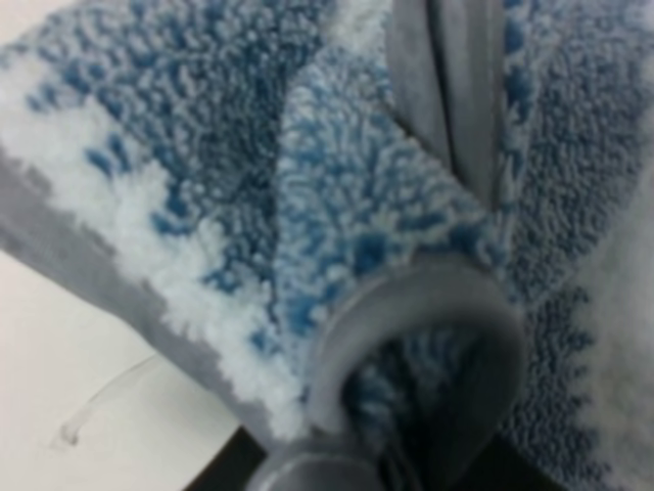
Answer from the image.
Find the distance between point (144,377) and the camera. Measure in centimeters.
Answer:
It's roughly 16.6cm from the lens.
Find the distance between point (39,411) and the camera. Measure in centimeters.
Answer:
It's roughly 16.0cm from the lens.
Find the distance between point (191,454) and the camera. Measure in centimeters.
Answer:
It's roughly 17.0cm from the lens.
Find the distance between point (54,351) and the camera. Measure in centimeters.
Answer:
It's roughly 16.0cm from the lens.
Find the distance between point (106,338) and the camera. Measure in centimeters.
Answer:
It's roughly 16.3cm from the lens.
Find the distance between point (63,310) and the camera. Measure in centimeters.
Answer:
It's roughly 16.0cm from the lens.
